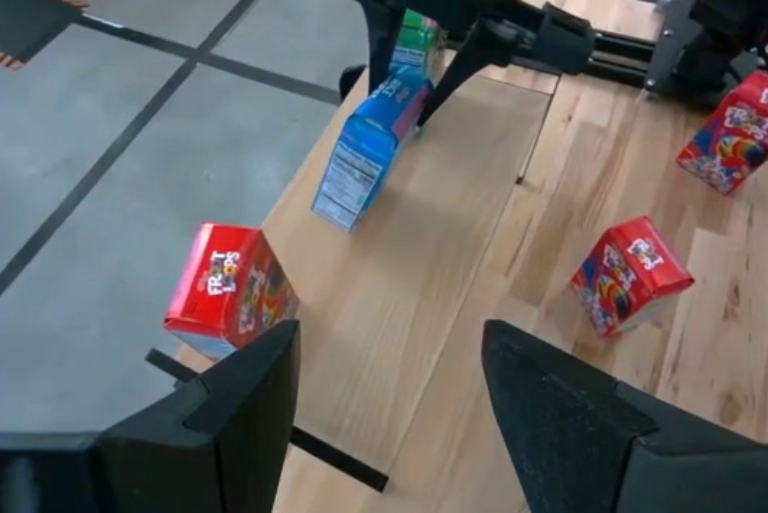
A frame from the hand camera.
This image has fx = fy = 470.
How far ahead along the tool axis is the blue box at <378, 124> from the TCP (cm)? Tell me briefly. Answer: 21.5 centimeters along the approach axis.
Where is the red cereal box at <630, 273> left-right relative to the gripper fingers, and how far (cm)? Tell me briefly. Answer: Maybe 23.6 centimeters right.
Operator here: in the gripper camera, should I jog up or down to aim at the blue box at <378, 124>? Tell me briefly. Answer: Shift up.
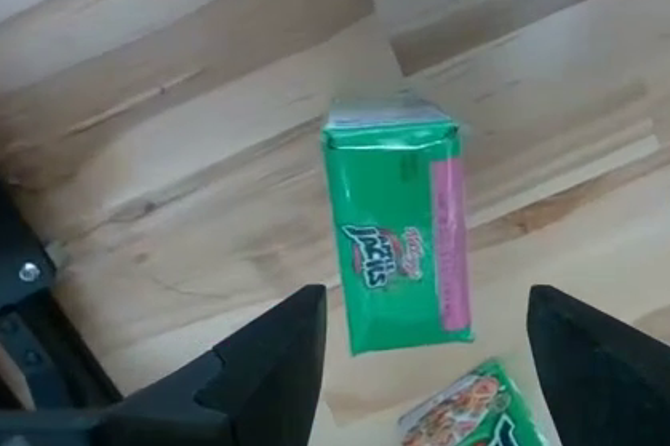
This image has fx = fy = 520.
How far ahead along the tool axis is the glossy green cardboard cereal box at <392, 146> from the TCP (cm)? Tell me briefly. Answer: 4.3 centimeters along the approach axis.
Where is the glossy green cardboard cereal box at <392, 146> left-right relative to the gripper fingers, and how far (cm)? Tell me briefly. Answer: Maybe 0.9 centimeters left.
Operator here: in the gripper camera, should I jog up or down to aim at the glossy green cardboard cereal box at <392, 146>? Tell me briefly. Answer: Shift up.
